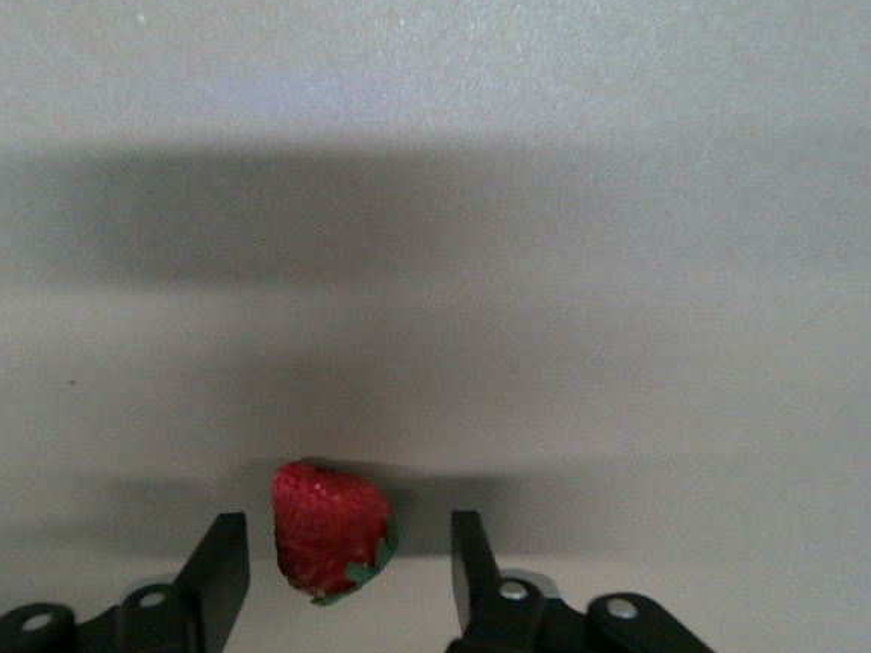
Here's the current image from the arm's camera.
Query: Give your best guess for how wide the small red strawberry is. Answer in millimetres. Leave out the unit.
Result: 30
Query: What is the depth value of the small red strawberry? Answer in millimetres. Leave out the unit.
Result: 141
